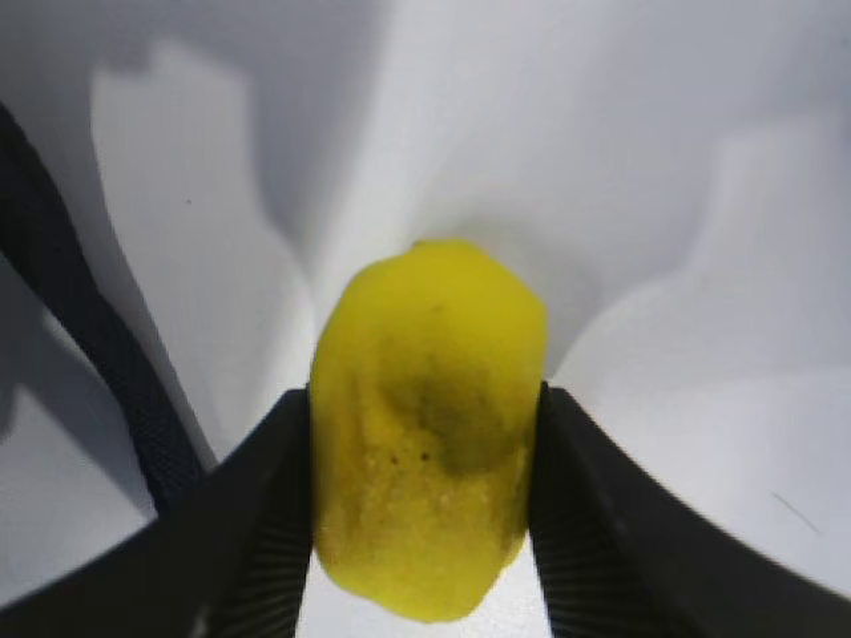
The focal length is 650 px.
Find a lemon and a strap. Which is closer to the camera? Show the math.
Lemon: pixel (427, 372), depth: about 10.0 cm
Strap: pixel (40, 245), depth: about 13.3 cm
Compare the depths: 10.0 < 13.3
Closer: lemon
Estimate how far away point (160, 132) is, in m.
0.135
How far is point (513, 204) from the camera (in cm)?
13.1
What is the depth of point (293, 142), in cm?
13.1
